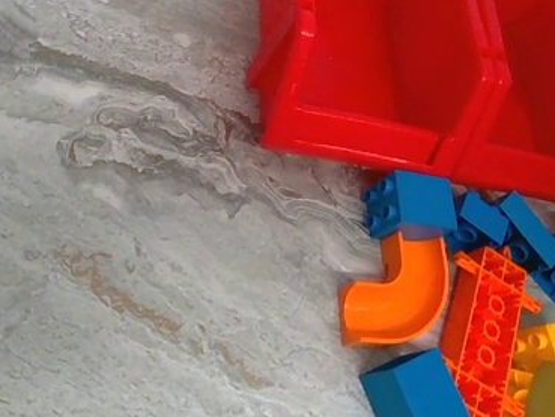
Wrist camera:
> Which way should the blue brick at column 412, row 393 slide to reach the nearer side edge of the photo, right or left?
right
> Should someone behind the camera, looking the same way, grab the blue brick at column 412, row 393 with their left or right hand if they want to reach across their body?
left
